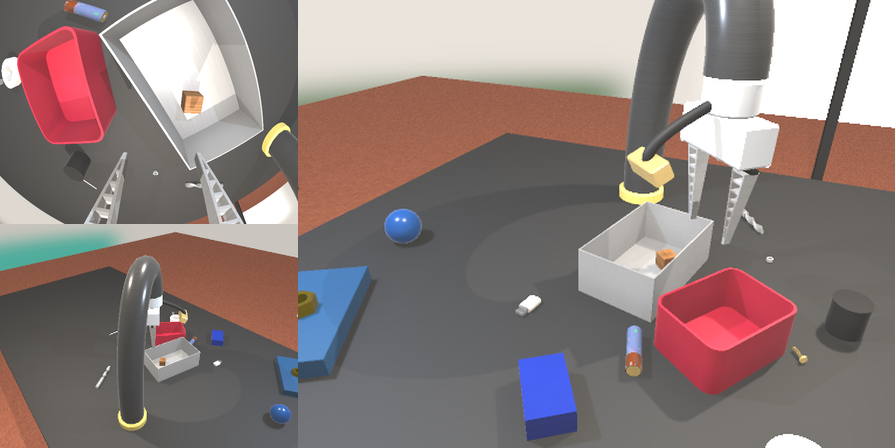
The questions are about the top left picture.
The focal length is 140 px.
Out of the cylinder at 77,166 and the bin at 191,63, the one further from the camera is the cylinder.
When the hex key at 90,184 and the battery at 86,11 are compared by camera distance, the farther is the hex key.
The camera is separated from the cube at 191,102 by 16.8 centimeters.
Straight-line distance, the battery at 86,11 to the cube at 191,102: 18.1 centimeters.
